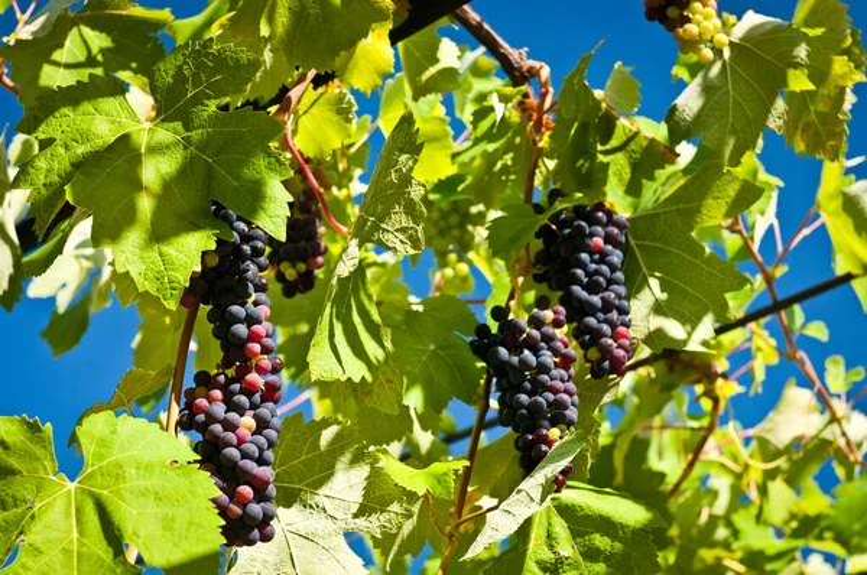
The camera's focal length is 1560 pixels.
Does the grape leaf located at (158, 165) stretch wider than 0.3 m?
no

Next: overall length of the hanging bunch of grapes located at (239, 383). Roughly is fine.
0.19 m

i need the depth for the grape leaf located at (158, 165)
Roughly is fine.
0.89 m

